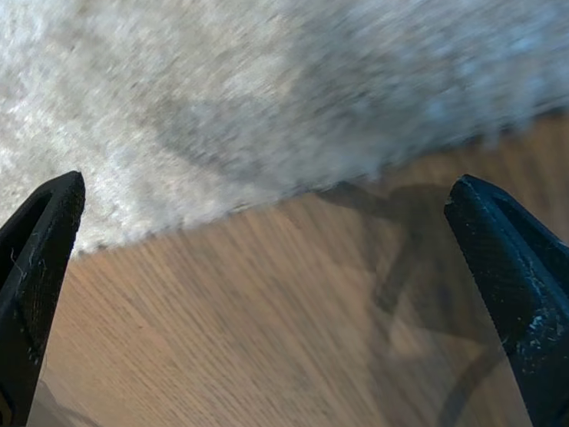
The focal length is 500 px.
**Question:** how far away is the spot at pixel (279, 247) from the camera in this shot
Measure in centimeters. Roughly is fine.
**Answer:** Around 18 cm.

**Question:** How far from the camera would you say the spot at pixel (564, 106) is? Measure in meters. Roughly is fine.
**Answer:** Somewhere near 0.12 m.

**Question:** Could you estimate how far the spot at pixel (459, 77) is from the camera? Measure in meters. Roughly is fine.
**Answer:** Roughly 0.12 m from the viewpoint.

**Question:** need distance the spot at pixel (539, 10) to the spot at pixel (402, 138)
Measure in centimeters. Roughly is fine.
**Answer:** The distance is about 4 cm.

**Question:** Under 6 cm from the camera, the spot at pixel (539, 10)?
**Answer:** no

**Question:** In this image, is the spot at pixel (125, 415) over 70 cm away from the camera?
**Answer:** no

